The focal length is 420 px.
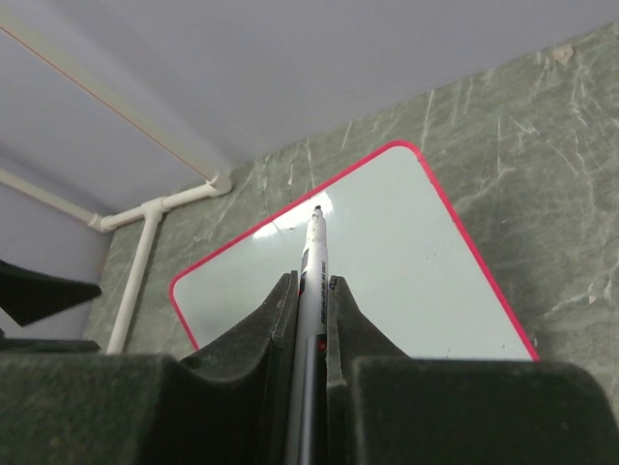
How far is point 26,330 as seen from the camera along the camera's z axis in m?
0.83

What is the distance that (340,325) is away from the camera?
96 millimetres

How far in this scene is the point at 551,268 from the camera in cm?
46.2

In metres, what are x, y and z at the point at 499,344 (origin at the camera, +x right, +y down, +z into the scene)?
(0.189, 0.111, 0.406)

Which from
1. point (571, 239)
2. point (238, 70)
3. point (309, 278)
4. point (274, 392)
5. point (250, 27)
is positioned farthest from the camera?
point (238, 70)

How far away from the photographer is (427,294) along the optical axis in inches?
16.99

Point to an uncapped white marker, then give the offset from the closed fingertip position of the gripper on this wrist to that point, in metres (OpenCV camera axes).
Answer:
(313, 266), offset (-0.001, -0.006, -0.004)

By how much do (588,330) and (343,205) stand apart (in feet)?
0.94

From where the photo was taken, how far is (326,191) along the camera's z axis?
0.46 metres

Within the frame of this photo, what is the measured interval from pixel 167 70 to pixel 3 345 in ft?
1.65

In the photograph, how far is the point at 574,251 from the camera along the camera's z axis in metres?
0.46

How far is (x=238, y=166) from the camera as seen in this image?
2.854 feet

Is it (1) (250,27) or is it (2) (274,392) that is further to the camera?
(1) (250,27)

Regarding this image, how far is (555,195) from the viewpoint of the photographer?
1.630ft

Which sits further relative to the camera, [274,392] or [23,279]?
[23,279]

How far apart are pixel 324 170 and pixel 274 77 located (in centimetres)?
17.3

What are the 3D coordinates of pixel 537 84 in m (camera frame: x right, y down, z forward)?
(0.326, -0.211, 0.579)

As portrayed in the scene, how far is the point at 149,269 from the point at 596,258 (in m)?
0.77
